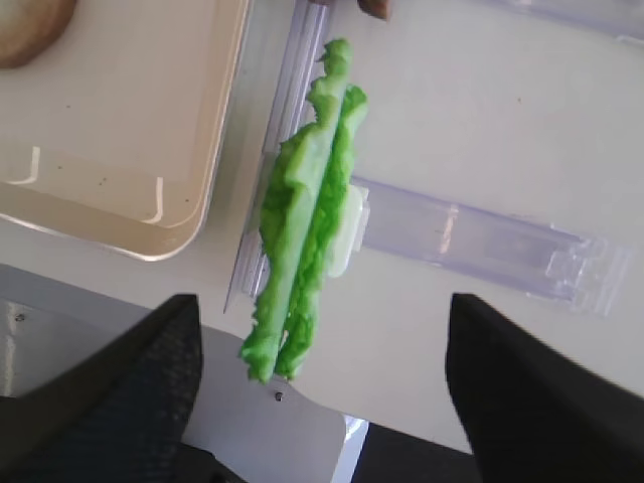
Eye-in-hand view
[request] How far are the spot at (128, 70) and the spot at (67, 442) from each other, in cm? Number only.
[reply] 22.6
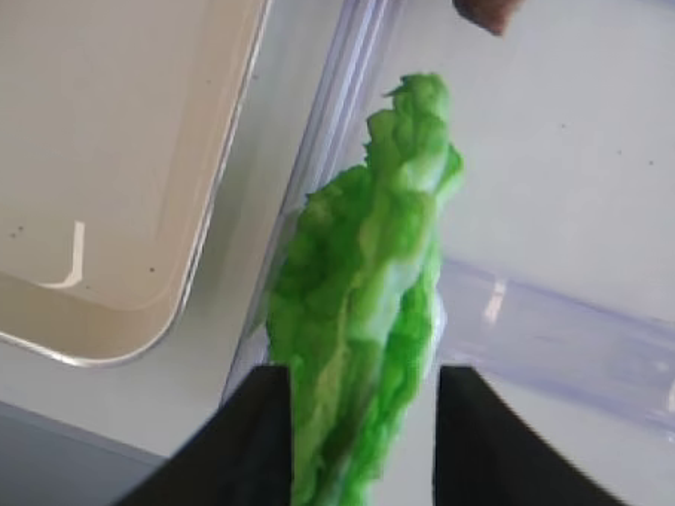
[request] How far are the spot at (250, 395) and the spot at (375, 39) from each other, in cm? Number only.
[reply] 15.0
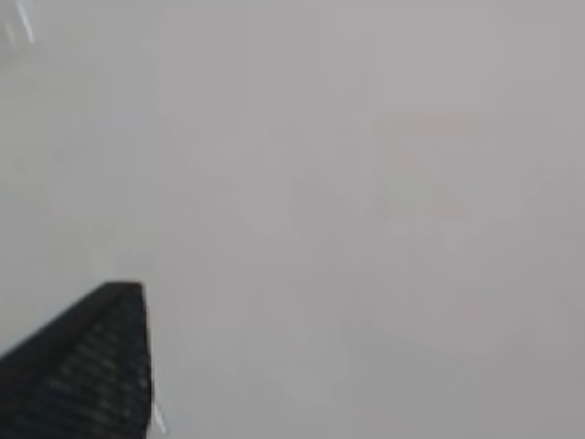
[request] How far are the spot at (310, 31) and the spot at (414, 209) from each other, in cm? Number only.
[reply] 7.6
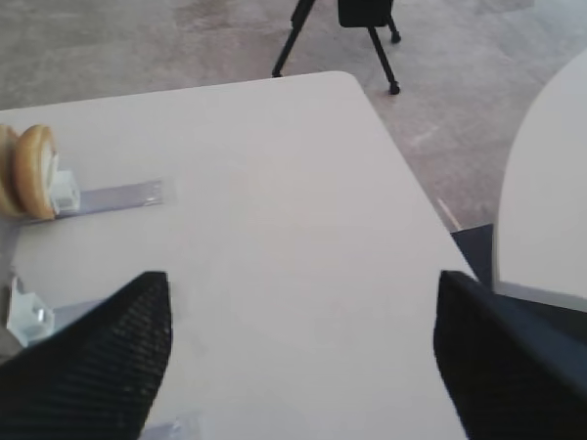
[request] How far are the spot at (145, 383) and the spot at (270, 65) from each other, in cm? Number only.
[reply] 217.8
